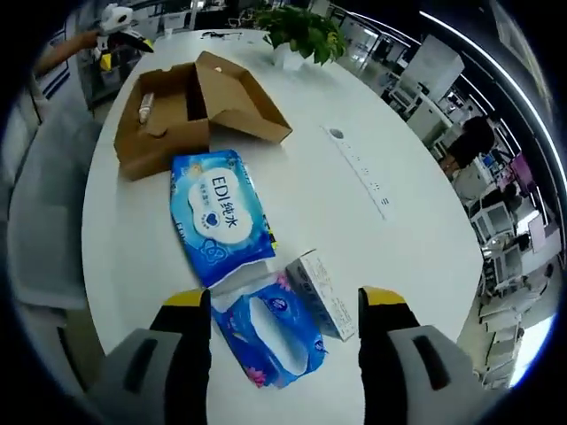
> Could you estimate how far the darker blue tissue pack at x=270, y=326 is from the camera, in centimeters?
16.0 centimeters or so.
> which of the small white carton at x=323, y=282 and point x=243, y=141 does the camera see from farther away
Point x=243, y=141 sits farther back.
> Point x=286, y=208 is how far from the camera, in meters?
About 0.300 meters.
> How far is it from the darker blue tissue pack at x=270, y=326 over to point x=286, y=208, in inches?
Around 7.2 inches, point to point.
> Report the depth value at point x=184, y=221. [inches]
8.3 inches, roughly.
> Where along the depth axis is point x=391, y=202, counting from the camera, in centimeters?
Approximately 38.3 centimeters.
